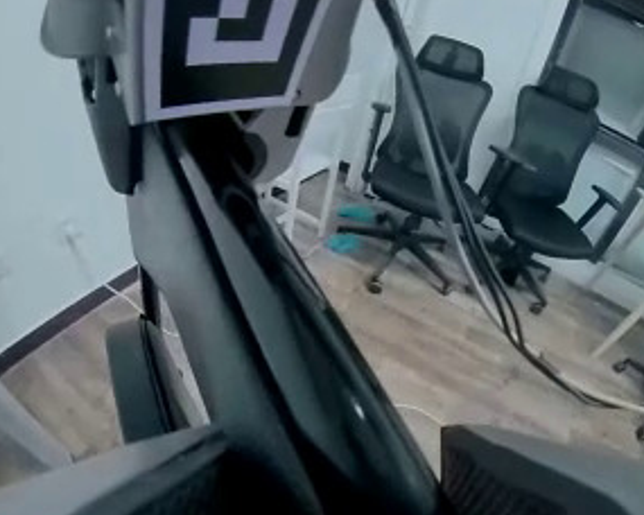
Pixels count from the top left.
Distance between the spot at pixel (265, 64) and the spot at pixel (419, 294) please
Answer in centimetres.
Straight line: 161.4 cm.
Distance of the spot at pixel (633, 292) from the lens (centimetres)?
Looks like 190.1 cm.
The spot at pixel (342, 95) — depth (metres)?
1.312 m, roughly.
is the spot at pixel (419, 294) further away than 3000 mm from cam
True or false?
False
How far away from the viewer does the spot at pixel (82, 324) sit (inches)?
I'd say 45.4 in.
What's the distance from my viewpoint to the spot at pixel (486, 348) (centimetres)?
The camera is 142.5 cm from the spot at pixel (486, 348).
